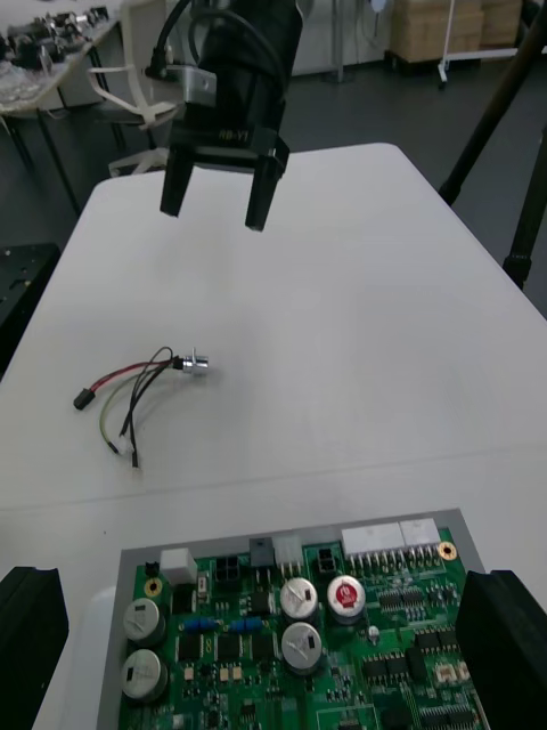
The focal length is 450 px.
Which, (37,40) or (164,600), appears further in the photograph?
(37,40)

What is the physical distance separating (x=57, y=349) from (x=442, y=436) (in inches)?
20.10

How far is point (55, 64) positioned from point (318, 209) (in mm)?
2607

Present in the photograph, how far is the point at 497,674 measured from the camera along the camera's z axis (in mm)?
82

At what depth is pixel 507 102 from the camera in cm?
96.6

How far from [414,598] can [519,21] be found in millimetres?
5481

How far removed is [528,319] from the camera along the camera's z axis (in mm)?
572

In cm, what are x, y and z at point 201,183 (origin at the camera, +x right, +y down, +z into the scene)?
(-15.1, -41.9, 102.2)

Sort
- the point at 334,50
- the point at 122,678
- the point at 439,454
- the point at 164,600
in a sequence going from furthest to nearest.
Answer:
the point at 334,50, the point at 439,454, the point at 164,600, the point at 122,678

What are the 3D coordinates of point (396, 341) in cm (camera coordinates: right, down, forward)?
(16.3, -3.1, 56.6)

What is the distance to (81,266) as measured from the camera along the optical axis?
0.794 metres

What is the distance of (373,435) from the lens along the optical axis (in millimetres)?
464

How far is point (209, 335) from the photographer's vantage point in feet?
2.008

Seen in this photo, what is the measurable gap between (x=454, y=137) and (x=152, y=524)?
358.3cm

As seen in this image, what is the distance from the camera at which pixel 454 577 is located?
22.5 centimetres

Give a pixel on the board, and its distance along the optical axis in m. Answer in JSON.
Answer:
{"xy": [308, 639], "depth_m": 0.199}

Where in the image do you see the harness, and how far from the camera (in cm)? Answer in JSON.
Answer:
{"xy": [137, 394], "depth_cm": 53.9}

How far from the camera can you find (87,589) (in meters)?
0.376
